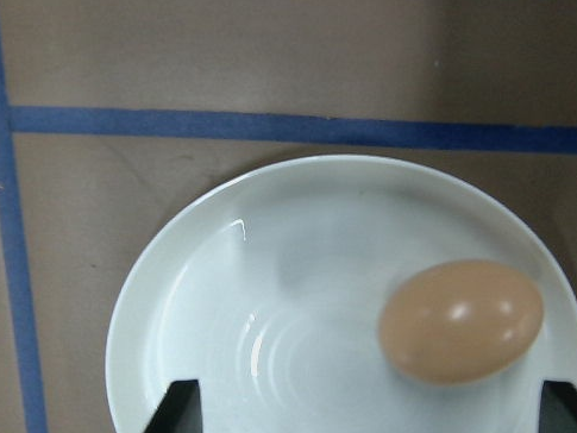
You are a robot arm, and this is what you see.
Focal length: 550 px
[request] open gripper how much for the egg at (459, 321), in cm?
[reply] 6.3 centimeters
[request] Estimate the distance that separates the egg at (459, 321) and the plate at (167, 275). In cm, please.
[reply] 11.4 centimeters
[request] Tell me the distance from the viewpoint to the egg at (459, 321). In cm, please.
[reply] 21.0 centimeters
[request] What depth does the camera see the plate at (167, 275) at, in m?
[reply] 0.214 meters
